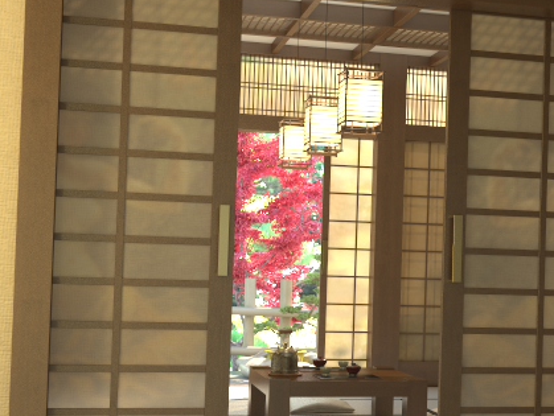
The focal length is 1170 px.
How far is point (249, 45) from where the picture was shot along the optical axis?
34.0ft

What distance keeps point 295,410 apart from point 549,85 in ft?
12.3

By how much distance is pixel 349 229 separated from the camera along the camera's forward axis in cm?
1061

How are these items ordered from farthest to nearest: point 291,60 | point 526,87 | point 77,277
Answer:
point 291,60
point 526,87
point 77,277

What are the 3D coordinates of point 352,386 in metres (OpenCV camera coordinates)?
(0.46, 1.10, 7.24)

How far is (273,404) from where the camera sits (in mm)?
7163

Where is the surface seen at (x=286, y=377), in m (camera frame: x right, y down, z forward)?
(0.06, 1.07, 7.44)

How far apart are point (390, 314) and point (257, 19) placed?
2.93m

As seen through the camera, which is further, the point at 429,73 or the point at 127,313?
the point at 429,73

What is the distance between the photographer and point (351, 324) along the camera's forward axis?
10.6 meters

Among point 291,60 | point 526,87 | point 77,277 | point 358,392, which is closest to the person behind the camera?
point 77,277

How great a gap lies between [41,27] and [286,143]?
4.17 meters

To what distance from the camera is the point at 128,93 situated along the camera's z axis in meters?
5.06

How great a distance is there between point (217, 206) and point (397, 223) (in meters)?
5.55

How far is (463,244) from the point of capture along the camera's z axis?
5.23m

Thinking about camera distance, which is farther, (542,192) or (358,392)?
(358,392)

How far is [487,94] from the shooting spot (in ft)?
17.3

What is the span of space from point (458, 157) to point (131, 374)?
1.71 m

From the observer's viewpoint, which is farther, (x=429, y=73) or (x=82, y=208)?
(x=429, y=73)

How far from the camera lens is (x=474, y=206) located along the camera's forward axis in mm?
5257

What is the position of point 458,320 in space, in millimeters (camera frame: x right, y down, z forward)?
(811, 506, 5214)

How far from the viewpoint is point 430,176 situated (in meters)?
10.6

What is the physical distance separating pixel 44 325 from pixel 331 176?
19.8 ft
